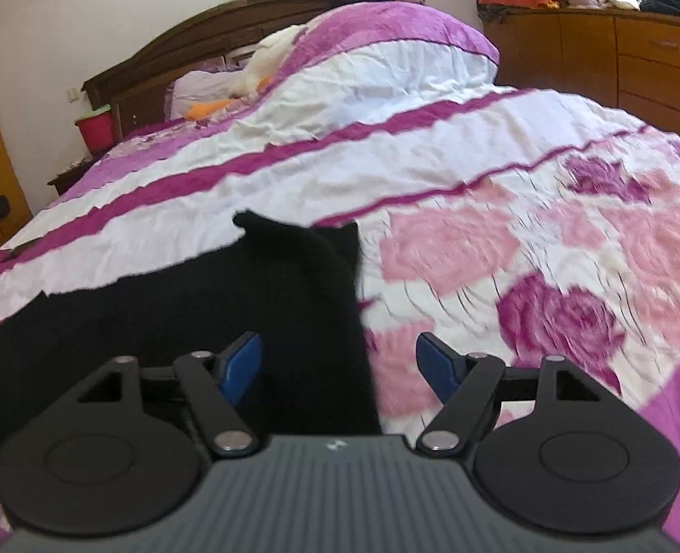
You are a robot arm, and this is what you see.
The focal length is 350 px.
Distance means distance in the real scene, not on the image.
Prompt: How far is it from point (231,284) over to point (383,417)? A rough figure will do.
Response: 164 millimetres.

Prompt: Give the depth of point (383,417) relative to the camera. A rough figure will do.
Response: 167 millimetres.

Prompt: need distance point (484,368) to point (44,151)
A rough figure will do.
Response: 2811 millimetres.

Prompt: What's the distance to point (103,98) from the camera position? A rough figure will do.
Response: 1628 millimetres.

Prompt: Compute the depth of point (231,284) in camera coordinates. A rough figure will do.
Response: 273 millimetres.

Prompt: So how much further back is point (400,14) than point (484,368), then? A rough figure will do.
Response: 668 millimetres.

